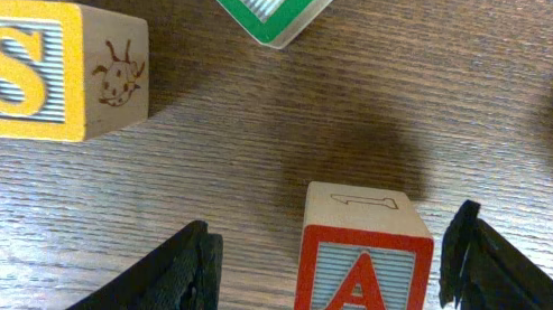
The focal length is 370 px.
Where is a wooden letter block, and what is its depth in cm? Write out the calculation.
Position in the image: (367, 241)
Edge pixels: (302, 246), (431, 260)
Size in the image = √((431 − 302)² + (260 − 246)²) = 130 px
Physical size ≈ 3.0 cm
Distance from the camera = focal length × physical size / size in the image = 370 × 3.0 / 130 = 8.5 cm
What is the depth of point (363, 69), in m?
0.11
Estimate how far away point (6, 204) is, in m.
0.12
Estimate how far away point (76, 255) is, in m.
0.12
